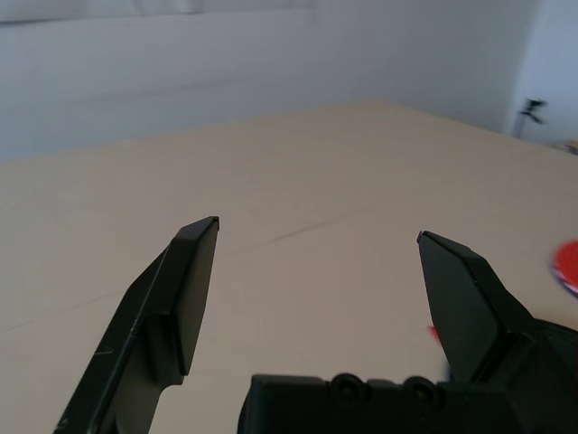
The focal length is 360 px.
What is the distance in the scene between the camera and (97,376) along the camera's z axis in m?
0.064

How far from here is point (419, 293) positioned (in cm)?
36.1
